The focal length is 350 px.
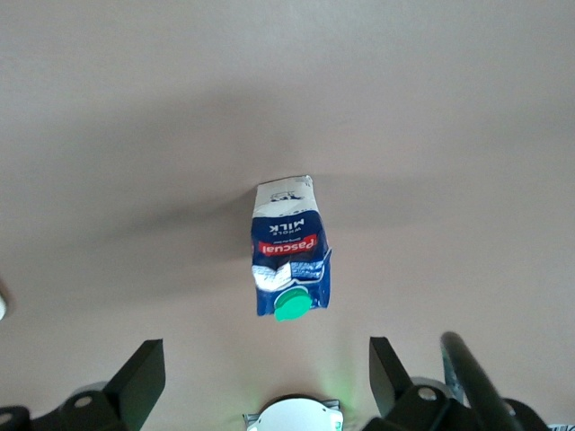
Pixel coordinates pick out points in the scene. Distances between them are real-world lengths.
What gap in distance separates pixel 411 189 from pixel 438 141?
72mm

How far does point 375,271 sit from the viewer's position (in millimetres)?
544

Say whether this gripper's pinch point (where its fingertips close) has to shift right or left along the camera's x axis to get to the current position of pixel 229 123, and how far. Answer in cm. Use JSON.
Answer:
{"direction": "left", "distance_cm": 6.4}

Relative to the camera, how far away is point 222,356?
1.955 ft

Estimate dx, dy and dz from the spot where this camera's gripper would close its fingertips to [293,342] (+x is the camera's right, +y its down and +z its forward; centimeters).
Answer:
(1.7, 15.6, 43.1)

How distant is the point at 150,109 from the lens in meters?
0.418

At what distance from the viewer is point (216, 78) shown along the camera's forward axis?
40.9 cm

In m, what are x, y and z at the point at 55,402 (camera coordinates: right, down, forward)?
(-0.417, 0.331, 0.613)

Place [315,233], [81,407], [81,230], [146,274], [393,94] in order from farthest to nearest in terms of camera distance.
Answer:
1. [146,274]
2. [81,230]
3. [393,94]
4. [315,233]
5. [81,407]

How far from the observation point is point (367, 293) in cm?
56.2

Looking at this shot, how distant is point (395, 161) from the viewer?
469mm

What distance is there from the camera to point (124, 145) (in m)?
0.434

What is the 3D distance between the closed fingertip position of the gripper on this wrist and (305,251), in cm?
15.8

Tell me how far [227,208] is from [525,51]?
424 mm

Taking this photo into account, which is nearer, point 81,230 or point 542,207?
point 81,230

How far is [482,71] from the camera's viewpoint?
16.83 inches

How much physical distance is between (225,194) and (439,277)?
1.193 feet

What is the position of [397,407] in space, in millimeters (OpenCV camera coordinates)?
(31, 56, 101)

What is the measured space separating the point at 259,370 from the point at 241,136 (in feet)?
1.360

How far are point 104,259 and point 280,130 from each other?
312 millimetres

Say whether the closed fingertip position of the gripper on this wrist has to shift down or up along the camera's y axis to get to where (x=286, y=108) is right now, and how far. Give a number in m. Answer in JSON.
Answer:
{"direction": "up", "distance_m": 0.194}

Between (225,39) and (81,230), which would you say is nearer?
(225,39)

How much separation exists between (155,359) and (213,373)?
0.527m

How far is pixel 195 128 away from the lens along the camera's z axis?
0.432 m

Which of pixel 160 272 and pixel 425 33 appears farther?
pixel 160 272

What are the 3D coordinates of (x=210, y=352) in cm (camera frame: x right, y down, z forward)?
(-13.5, 23.1, 59.1)

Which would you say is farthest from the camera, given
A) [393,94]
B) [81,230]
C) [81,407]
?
[81,230]
